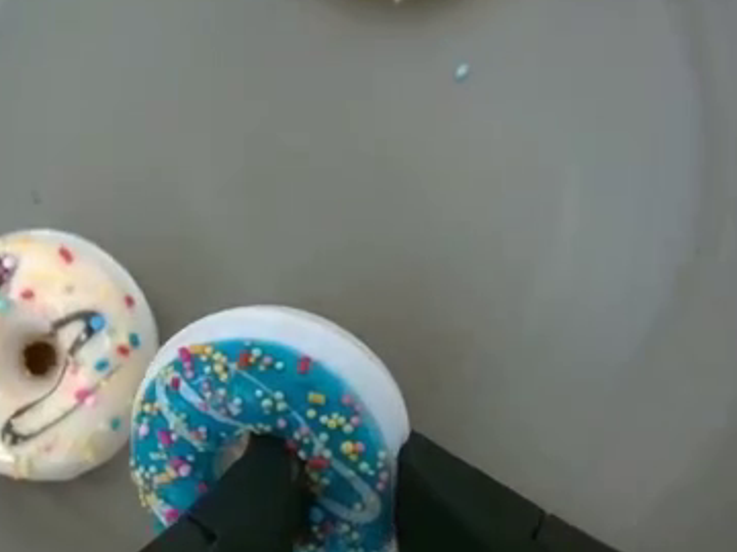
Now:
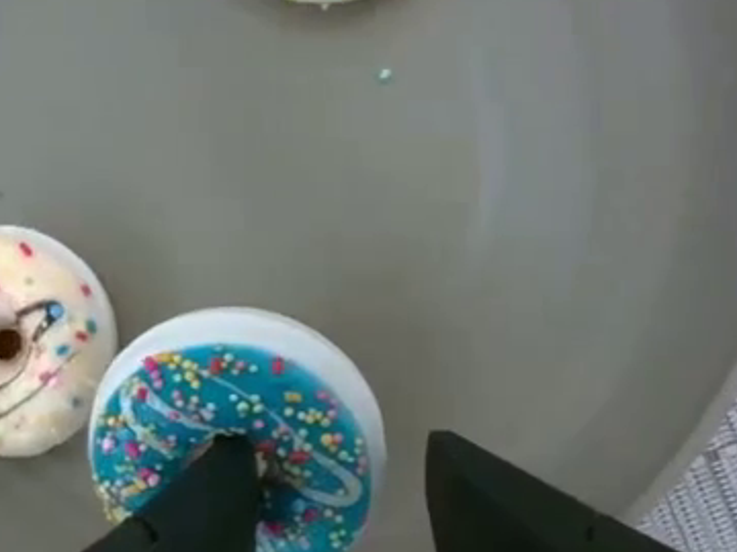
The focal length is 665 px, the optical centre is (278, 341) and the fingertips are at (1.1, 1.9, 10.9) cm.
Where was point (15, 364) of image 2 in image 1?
[49, 380]
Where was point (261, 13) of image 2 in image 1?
[328, 5]
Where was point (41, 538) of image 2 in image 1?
out of view
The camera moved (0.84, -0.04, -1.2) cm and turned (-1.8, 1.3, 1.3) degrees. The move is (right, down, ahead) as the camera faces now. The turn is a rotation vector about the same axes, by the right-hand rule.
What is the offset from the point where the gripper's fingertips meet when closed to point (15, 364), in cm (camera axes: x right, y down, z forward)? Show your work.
In image 1: (49, 380)
Lens distortion: small
Without the rotation = (49, 380) rotated by (1.8, -1.3, -1.3) degrees = (33, 365)
Shift in x = 33 − 15 = 18 px
Pixels from centre = 33 − 278 = -245 px
Depth = (focal length × move right − pixels from centre × move ahead) ÷ shift = (665 × 0.84 − (-245) × (-1.2)) ÷ 18 = (558.6 − 294) ÷ 18 = 264.6 ÷ 18 = 14.7 cm
Right of the camera = (x − centre x) × depth ÷ focal length = (15 − 278) × 14.7 ÷ 665 = -5.8 cm
Down from the camera = (y − centre y) × depth ÷ focal length = (364 − 341) × 14.7 ÷ 665 = 0.5 cm
Offset = (right, down, depth) − fingertips = (-5.8, 0.5, 14.7) − (1.1, 1.9, 10.9) = (-6.9, -1.4, 3.8) cm
Would the fingertips close on that exact spot? no
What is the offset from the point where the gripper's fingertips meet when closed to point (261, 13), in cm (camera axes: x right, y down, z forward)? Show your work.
In image 1: (328, 5)
Lens distortion: small
Without the rotation = (328, 5) rotated by (1.8, -1.3, -1.3) degrees = (306, -22)
Shift in x = 306 − 261 = 45 px
Pixels from centre = 306 − 278 = 28 px
Depth = (focal length × move right − pixels from centre × move ahead) ÷ shift = (665 × 0.84 − 28 × (-1.2)) ÷ 45 = (558.6 − (-33.6)) ÷ 45 = 592.2 ÷ 45 = 13.2 cm
Right of the camera = (x − centre x) × depth ÷ focal length = (261 − 278) × 13.2 ÷ 665 = -0.3 cm
Down from the camera = (y − centre y) × depth ÷ focal length = (13 − 341) × 13.2 ÷ 665 = -6.5 cm
Offset = (right, down, depth) − fingertips = (-0.3, -6.5, 13.2) − (1.1, 1.9, 10.9) = (-1.4, -8.4, 2.3) cm
Would the fingertips close on that exact spot? no
